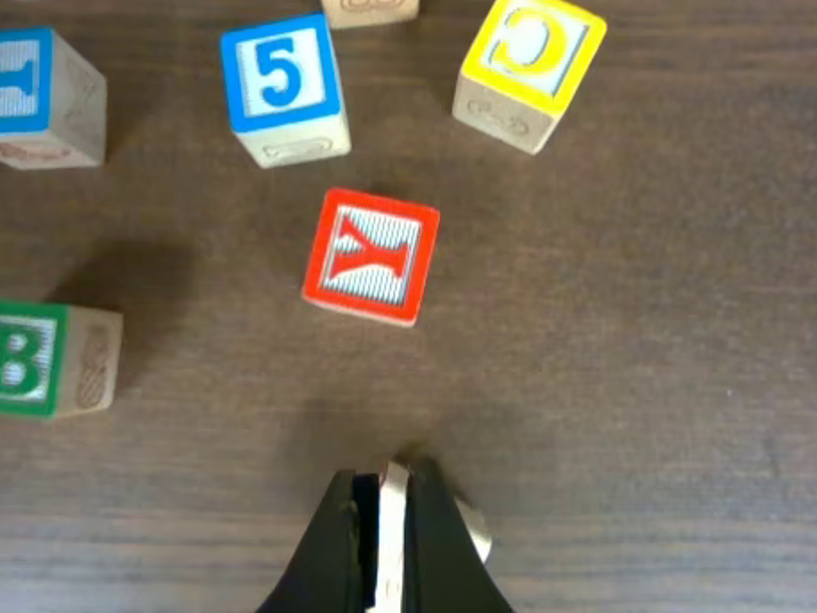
(1) If the red-faced cube at (x=367, y=268) were pushed sideways until it fit snugly against the block at (x=25, y=113), which way would it travel in the photo, right or left?
Solution: Left
(2) If an outpainting tool extended the scene outward past the red-faced cube at (x=367, y=268), away from the block at (x=25, y=113), which border would grow, right or left?
Solution: Right
(3) Trimming the image from the top edge downward, which of the red-faced cube at (x=367, y=268) or the block at (x=25, y=113) stays visible longer?
Solution: The red-faced cube
